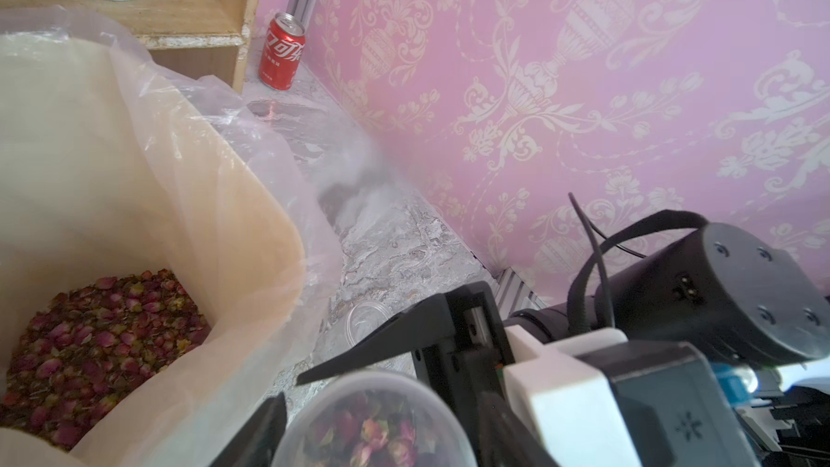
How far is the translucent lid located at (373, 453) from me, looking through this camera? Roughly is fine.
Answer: It's about 3 inches away.
